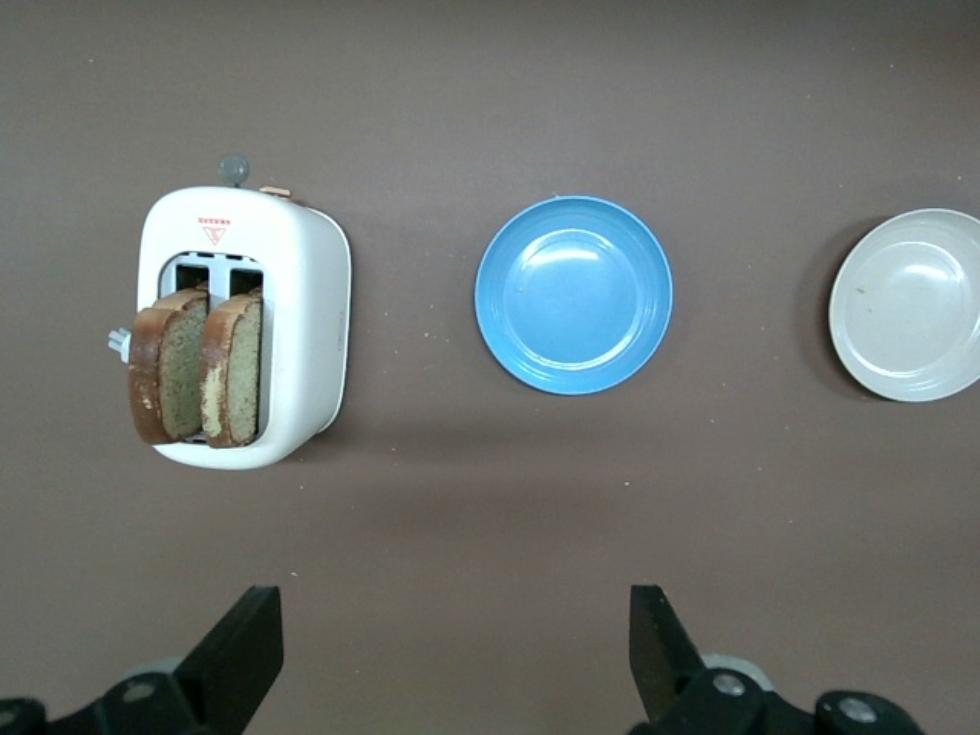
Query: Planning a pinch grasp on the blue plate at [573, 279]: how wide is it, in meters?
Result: 0.20 meters
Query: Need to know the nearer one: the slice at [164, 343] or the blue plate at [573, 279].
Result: The slice
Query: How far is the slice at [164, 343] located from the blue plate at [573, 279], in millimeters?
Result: 377 millimeters
